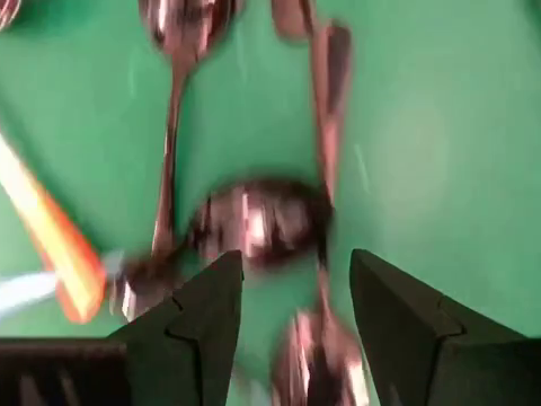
How far back from the lens is the spot at pixel (468, 29)?
A: 0.14 meters
B: 0.29 meters
=> A
Less than 0.3 meters between the lens and the shiny bowl seen at (259, 220)?
A: Yes
B: No
=> A
What's the as-the-crow-flies distance from the shiny bowl seen at (259, 220) to the orange handle seen at (34, 214)?
A: 0.10 meters
B: 0.05 meters
=> A
How far apart, point to point, are the spot at pixel (418, 377) and the spot at pixel (123, 170)?
A: 0.26 meters
B: 0.14 meters
=> B
Quick check: how far is the spot at pixel (326, 287) from the spot at pixel (133, 181)?
A: 0.10 meters
B: 0.06 meters
=> A
Which is at less depth: the orange handle seen at (34, 214) or the spot at pixel (418, 377)?
A: the spot at pixel (418, 377)
B: the orange handle seen at (34, 214)
=> A
If you stretched a string from the spot at pixel (468, 29) straight to the spot at pixel (366, 38), how long would it be?
A: 0.07 meters
B: 0.04 meters
C: 0.02 meters
=> B
Depth to the spot at pixel (123, 170), please.
A: 0.28 meters
B: 0.16 meters
C: 0.09 meters
=> B
